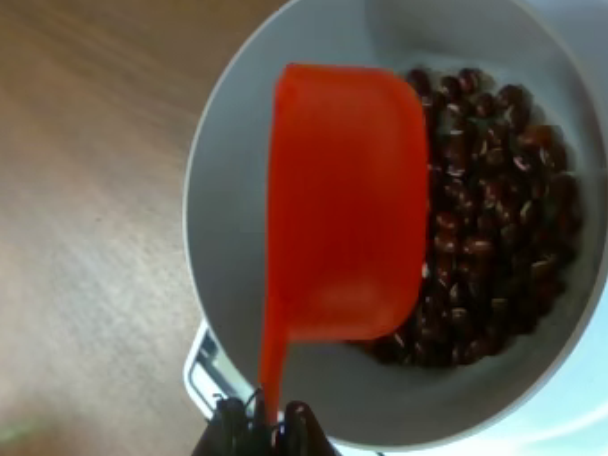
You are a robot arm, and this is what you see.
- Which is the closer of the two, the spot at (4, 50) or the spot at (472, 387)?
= spot at (472, 387)
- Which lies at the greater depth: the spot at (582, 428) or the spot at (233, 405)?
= spot at (582, 428)
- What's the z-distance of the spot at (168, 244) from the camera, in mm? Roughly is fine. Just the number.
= 315
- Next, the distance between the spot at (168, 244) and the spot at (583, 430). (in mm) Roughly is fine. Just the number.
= 217
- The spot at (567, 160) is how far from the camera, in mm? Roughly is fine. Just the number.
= 157
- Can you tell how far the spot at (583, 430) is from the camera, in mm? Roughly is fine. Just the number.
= 171
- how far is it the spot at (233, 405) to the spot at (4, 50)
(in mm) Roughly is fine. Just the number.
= 442
